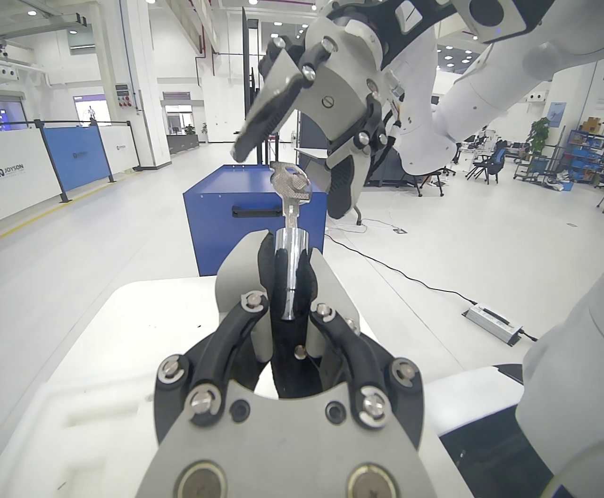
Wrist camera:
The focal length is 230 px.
Please tell me the depth of point column 57, row 190 as seen from the camera. Report lengths in feet. Leave out the unit.
Answer: 10.5
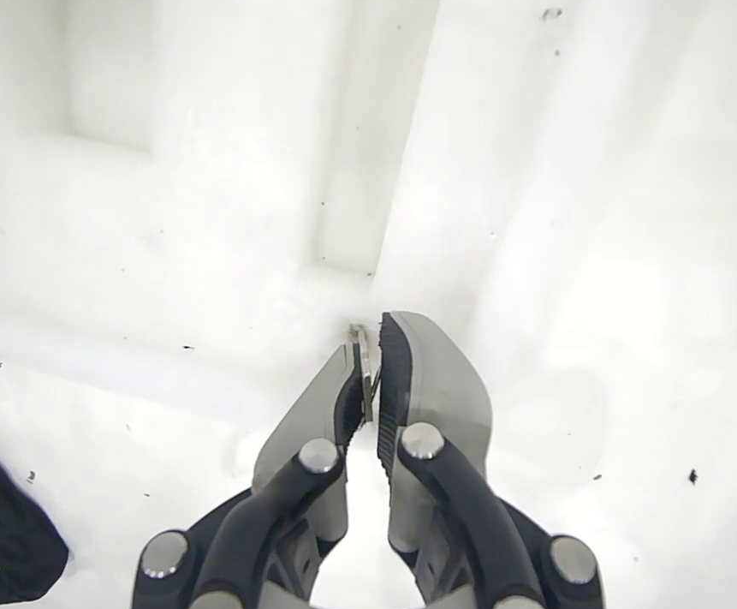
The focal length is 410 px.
Please tell me the depth of point column 139, row 226 as seen from the camera. Report lengths in feet. Leave out the unit.
Answer: 0.5
